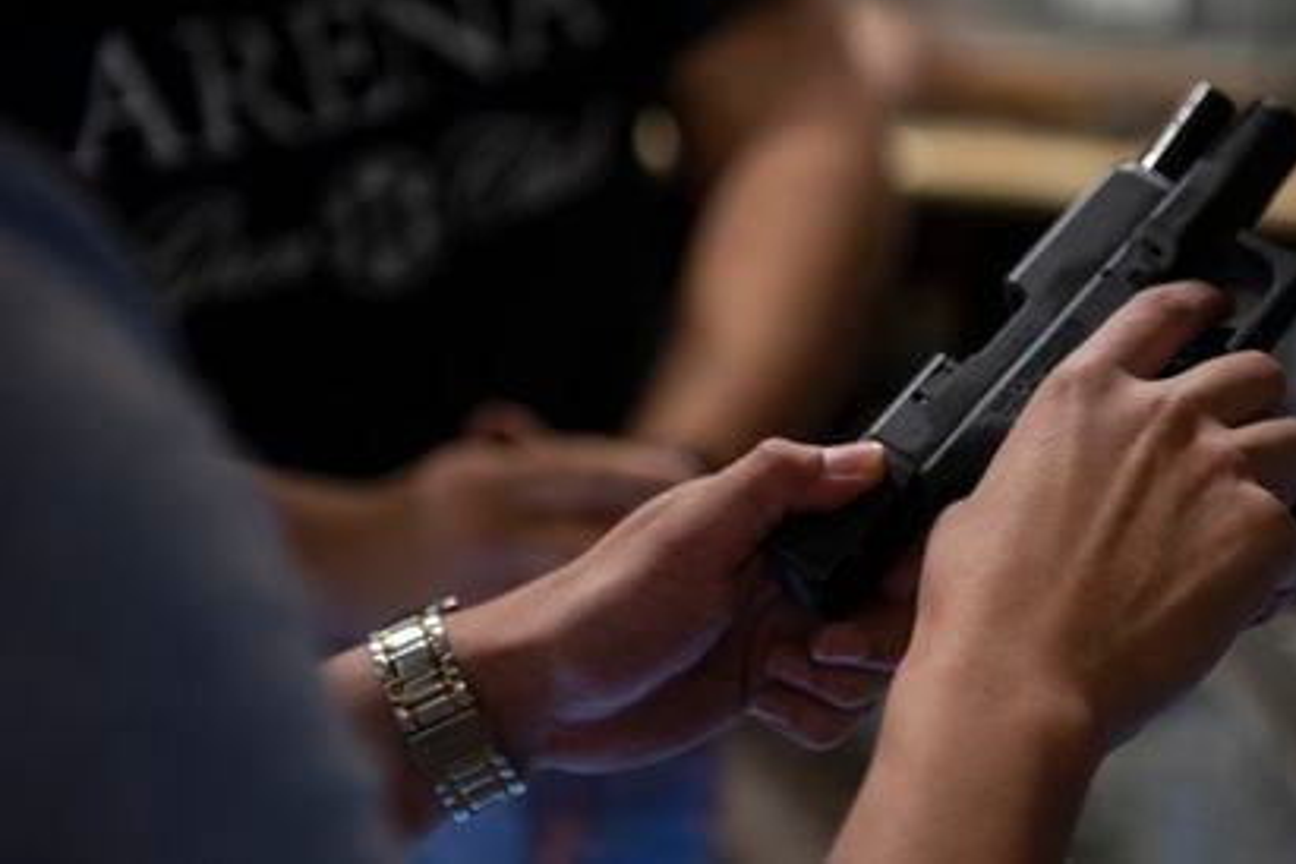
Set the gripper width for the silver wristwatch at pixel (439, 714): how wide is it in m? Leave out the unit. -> 0.023
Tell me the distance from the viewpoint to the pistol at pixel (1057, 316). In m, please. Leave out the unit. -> 1.007
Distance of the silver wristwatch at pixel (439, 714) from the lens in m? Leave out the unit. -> 1.054
